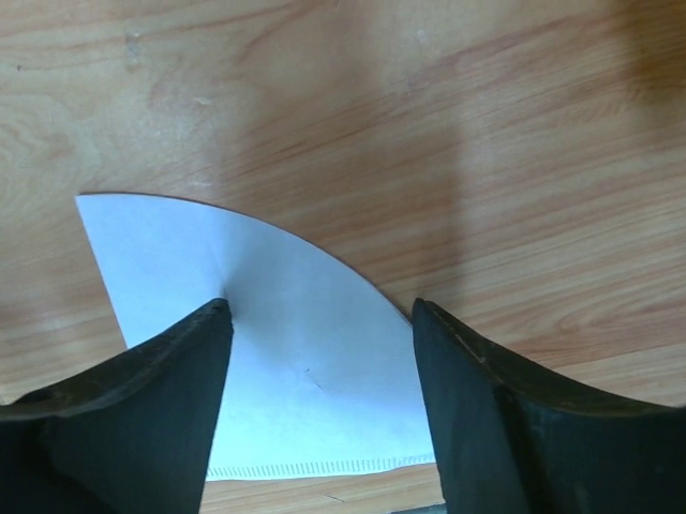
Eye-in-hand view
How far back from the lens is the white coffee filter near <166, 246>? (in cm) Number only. 14.1
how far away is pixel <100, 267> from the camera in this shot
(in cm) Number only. 14.4
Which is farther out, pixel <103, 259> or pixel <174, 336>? pixel <103, 259>
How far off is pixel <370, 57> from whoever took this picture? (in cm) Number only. 12.1
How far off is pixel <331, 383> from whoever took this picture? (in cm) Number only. 16.2
